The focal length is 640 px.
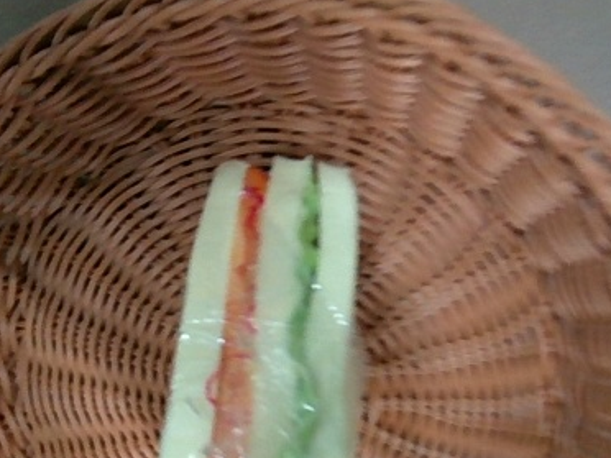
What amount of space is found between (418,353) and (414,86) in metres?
0.098

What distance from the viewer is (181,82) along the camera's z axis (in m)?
0.224

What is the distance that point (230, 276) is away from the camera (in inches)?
7.37

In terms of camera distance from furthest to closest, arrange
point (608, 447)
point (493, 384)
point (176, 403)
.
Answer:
point (493, 384) → point (608, 447) → point (176, 403)

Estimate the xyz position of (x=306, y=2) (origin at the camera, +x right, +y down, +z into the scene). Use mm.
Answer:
(0, -65, 184)

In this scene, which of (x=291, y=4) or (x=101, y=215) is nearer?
(x=291, y=4)

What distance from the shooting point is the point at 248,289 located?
0.606ft

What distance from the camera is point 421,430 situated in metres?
0.238

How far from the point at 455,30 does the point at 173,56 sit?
0.090 meters

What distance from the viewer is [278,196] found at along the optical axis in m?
0.204

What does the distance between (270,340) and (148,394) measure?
0.098 metres

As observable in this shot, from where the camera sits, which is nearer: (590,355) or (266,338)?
(266,338)

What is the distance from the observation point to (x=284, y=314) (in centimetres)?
18.2

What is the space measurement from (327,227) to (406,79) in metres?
0.053

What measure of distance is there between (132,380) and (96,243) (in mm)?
55

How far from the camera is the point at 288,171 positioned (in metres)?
0.211

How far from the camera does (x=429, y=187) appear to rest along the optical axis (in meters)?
0.230

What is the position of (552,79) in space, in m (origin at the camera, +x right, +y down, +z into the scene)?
(0.071, -0.043, 0.180)

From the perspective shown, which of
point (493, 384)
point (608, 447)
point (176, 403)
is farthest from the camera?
point (493, 384)

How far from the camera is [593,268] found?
0.201 meters

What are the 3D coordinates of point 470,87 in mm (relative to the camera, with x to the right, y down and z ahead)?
(49, -42, 189)

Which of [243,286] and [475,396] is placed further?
[475,396]

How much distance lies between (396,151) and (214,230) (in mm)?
74
